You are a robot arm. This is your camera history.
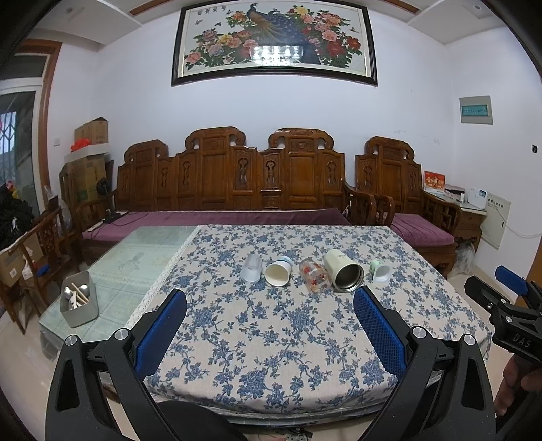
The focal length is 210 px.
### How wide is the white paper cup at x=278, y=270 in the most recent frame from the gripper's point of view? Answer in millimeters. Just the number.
78

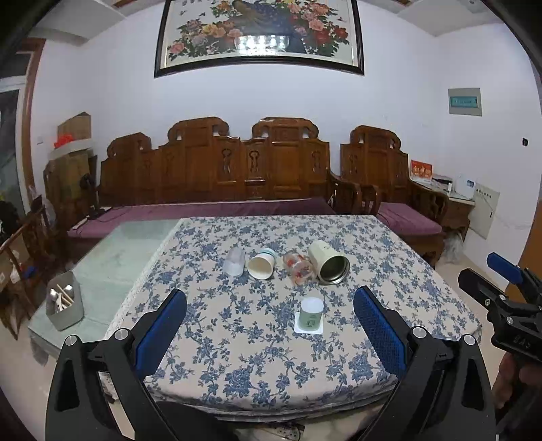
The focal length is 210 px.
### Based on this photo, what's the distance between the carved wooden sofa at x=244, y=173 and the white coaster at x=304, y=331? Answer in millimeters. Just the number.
1370

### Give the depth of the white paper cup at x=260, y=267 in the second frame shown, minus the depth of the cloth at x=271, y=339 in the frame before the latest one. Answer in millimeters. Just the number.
163

